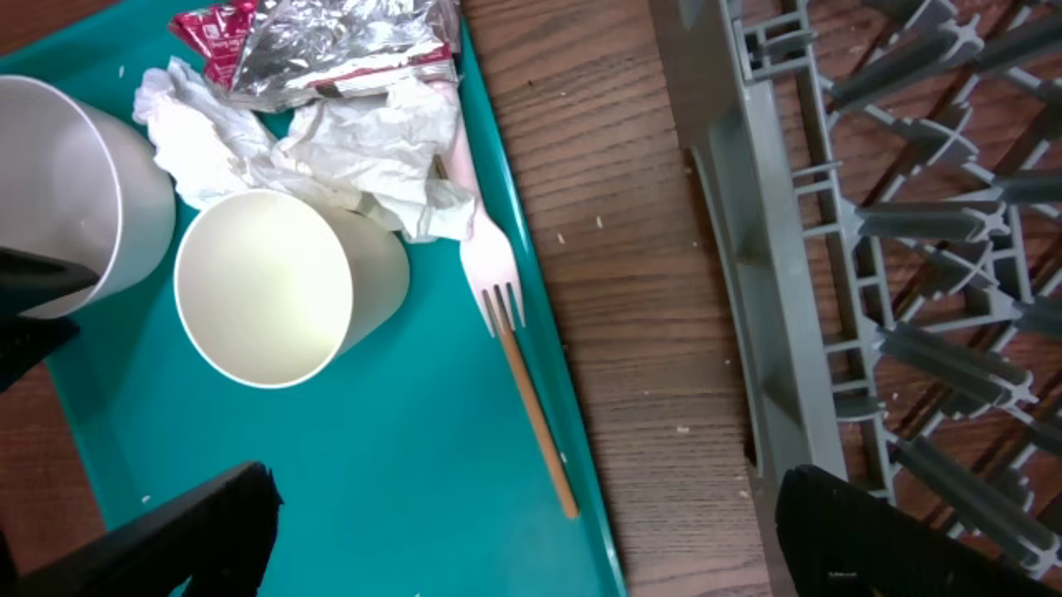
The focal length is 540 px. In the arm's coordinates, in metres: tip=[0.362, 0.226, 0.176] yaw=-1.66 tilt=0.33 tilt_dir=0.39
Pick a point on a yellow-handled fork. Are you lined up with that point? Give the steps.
Yellow-handled fork: at (518, 359)
Spot straight below the gripper: (584, 316)
Gap right in the picture ≈ -0.032 m
Gap up in the picture ≈ -0.021 m
Picture right, in the arm's axes = (cos(yaw), sin(yaw)) = (cos(-1.66), sin(-1.66)) = (-0.089, -0.996)
Picture up, in the arm's axes = (-sin(yaw), cos(yaw)) = (0.996, -0.089)
Move = gap right × picture right + gap up × picture up = -0.032 × (-0.089, -0.996) + (-0.021) × (0.996, -0.089) = (-0.018, 0.034) m
Goal = tip + move = (0.362, 0.226) + (-0.018, 0.034) = (0.344, 0.260) m
Length of the move = √((-0.018)² + 0.034²) = 0.038 m
Lined up (within 0.02 m)? 0.038 ≥ 0.02, so no
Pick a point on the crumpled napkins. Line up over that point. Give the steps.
Crumpled napkins: at (359, 141)
Spot straight below the gripper: (584, 316)
Gap right in the picture ≈ -0.103 m
Gap up in the picture ≈ 0.084 m
Picture right, in the arm's axes = (cos(yaw), sin(yaw)) = (cos(-1.66), sin(-1.66)) = (-0.089, -0.996)
Picture up, in the arm's axes = (-sin(yaw), cos(yaw)) = (0.996, -0.089)
Move = gap right × picture right + gap up × picture up = -0.103 × (-0.089, -0.996) + 0.084 × (0.996, -0.089) = (0.093, 0.095) m
Goal = tip + move = (0.362, 0.226) + (0.093, 0.095) = (0.455, 0.321) m
Length of the move = √(0.093² + 0.095²) = 0.133 m
Lined up already (within 0.02 m)? 0.133 ≥ 0.02, so no
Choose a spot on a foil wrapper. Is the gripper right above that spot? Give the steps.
Foil wrapper: at (332, 40)
Spot straight below the gripper: (584, 316)
Gap right in the picture ≈ -0.111 m
Gap up in the picture ≈ 0.127 m
Picture right, in the arm's axes = (cos(yaw), sin(yaw)) = (cos(-1.66), sin(-1.66)) = (-0.089, -0.996)
Picture up, in the arm's axes = (-sin(yaw), cos(yaw)) = (0.996, -0.089)
Move = gap right × picture right + gap up × picture up = -0.111 × (-0.089, -0.996) + 0.127 × (0.996, -0.089) = (0.136, 0.099) m
Goal = tip + move = (0.362, 0.226) + (0.136, 0.099) = (0.498, 0.325) m
Length of the move = √(0.136² + 0.099²) = 0.168 m
Lined up (within 0.02 m)? 0.168 ≥ 0.02, so no
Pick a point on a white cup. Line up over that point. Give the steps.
White cup: at (272, 291)
Spot straight below the gripper: (584, 316)
Gap right in the picture ≈ -0.142 m
Gap up in the picture ≈ 0.015 m
Picture right, in the arm's axes = (cos(yaw), sin(yaw)) = (cos(-1.66), sin(-1.66)) = (-0.089, -0.996)
Picture up, in the arm's axes = (-sin(yaw), cos(yaw)) = (0.996, -0.089)
Move = gap right × picture right + gap up × picture up = -0.142 × (-0.089, -0.996) + 0.015 × (0.996, -0.089) = (0.028, 0.140) m
Goal = tip + move = (0.362, 0.226) + (0.028, 0.140) = (0.390, 0.366) m
Length of the move = √(0.028² + 0.140²) = 0.143 m
Lined up already (within 0.02 m)? 0.143 ≥ 0.02, so no
